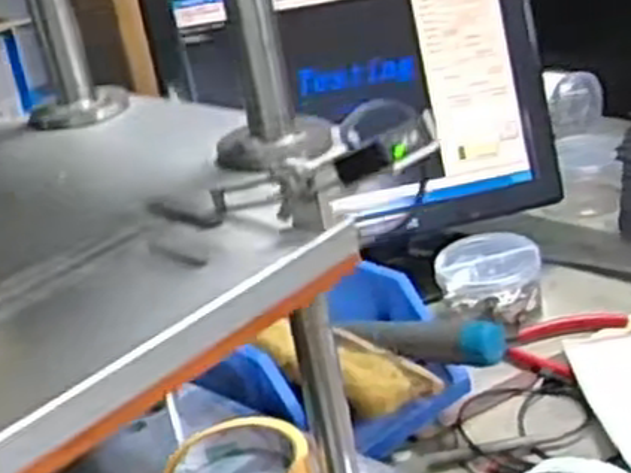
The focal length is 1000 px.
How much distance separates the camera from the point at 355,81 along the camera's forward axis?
0.921 meters

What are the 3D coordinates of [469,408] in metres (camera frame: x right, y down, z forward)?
(0.121, 0.135, 0.778)

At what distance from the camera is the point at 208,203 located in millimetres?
475

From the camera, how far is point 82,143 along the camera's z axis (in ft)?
1.965

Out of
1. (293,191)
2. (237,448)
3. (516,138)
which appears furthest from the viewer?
(516,138)

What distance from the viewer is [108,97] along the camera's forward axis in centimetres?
65.4

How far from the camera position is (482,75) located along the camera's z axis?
938 mm

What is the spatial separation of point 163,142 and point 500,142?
17.85 inches

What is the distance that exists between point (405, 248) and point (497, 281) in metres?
0.118

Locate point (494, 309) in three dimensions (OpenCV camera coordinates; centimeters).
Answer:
(16.1, 6.6, 88.9)

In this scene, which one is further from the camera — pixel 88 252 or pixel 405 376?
pixel 405 376

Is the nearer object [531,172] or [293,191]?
[293,191]

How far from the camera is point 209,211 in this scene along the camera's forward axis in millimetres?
472

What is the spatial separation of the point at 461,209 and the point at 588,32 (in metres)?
0.469

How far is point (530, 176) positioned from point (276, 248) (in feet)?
1.840

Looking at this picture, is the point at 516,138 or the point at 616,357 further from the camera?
the point at 516,138

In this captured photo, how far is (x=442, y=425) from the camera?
0.796 metres

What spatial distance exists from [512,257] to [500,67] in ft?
0.596

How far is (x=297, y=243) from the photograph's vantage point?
1.421 ft

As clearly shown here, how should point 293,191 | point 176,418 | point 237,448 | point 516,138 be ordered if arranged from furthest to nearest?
point 516,138 → point 176,418 → point 237,448 → point 293,191

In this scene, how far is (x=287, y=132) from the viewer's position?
526 mm

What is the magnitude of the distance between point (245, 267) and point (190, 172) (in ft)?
0.396

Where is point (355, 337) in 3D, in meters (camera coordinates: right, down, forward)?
(0.031, 0.076, 0.748)
